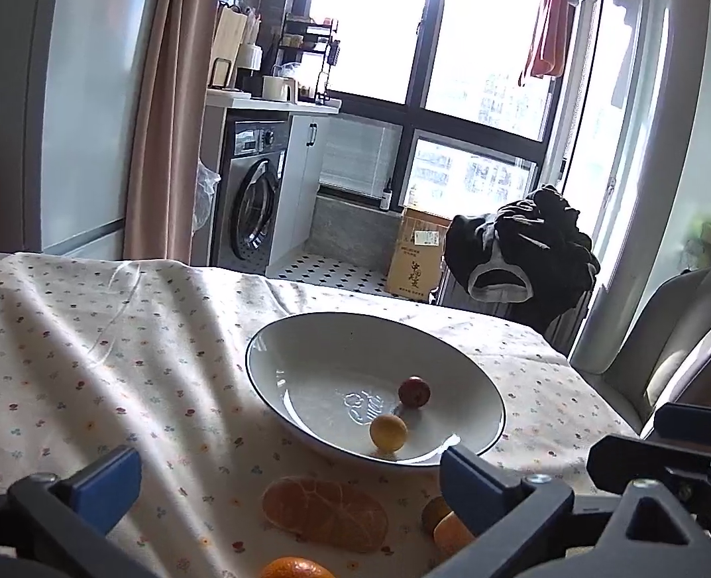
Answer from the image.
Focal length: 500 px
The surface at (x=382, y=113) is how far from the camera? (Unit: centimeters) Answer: I'd estimate 283.1 centimeters.
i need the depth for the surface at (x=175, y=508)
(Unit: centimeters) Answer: 24.0 centimeters or so.
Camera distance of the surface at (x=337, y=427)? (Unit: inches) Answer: About 14.1 inches.
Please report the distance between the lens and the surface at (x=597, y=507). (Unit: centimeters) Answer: The camera is 8.4 centimeters from the surface at (x=597, y=507).
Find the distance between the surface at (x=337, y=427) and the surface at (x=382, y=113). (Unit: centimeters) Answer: Best guess: 273.6 centimeters.
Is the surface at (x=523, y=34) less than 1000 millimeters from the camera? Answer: Nope.
